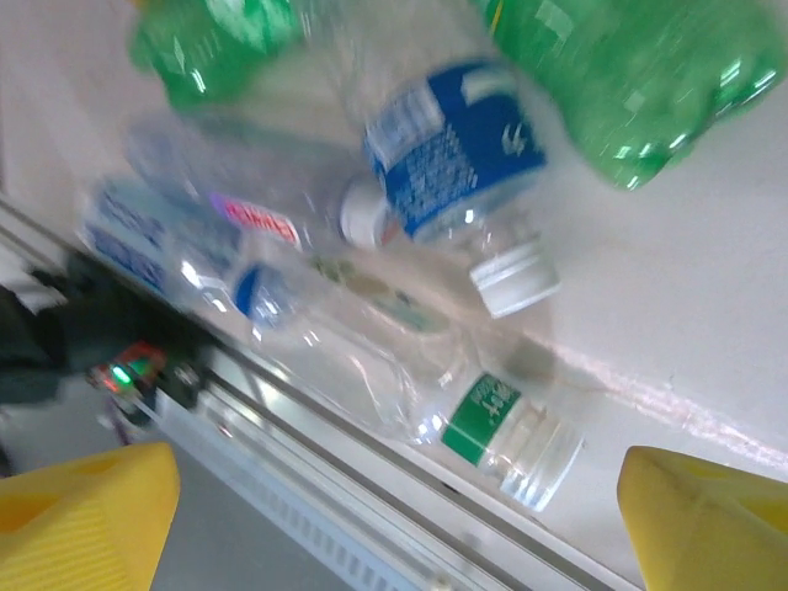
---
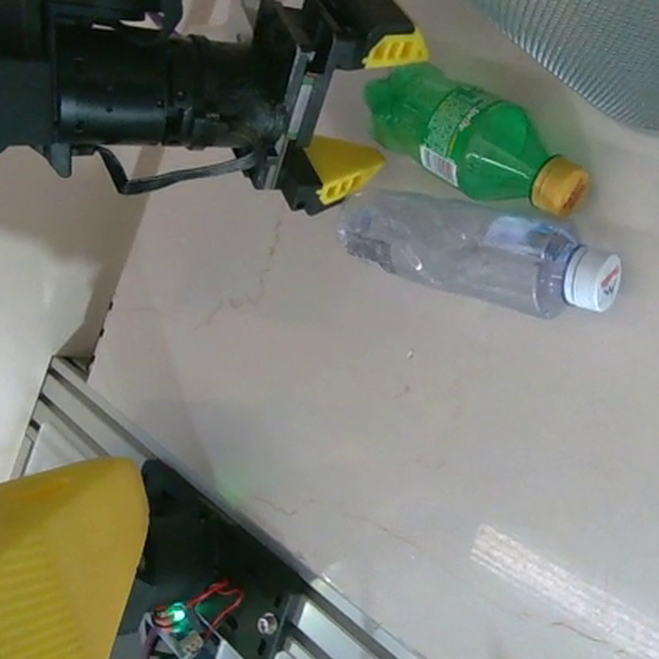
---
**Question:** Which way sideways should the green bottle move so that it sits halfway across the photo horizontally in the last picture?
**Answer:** Left.

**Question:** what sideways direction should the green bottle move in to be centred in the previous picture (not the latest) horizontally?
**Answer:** Right.

